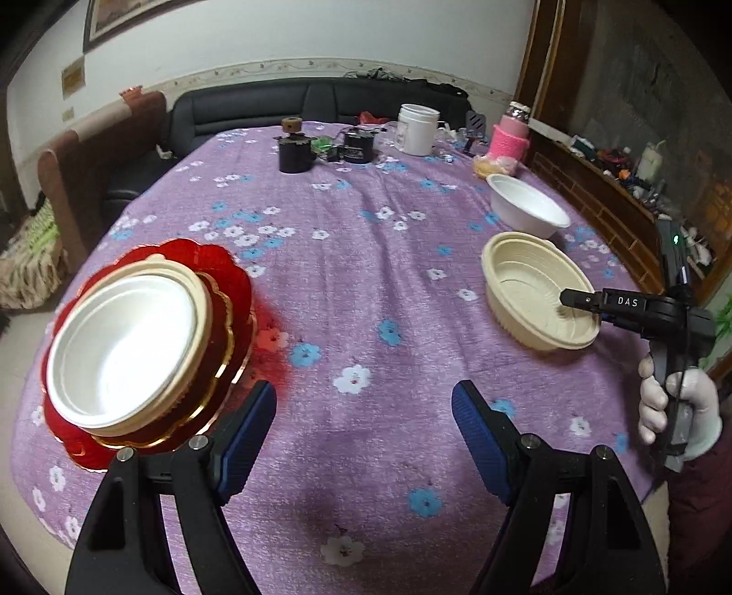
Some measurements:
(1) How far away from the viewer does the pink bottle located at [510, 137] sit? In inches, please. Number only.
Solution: 18.4
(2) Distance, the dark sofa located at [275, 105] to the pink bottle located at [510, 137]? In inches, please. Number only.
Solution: 48.8
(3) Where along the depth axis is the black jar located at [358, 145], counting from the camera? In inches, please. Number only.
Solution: 17.4
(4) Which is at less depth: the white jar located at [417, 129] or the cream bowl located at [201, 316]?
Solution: cream bowl
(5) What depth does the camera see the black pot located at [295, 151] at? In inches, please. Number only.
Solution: 15.3
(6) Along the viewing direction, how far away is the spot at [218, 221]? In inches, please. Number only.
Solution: 12.1
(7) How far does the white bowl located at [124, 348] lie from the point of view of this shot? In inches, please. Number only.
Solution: 5.7
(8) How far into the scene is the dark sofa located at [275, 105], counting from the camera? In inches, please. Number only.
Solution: 44.8
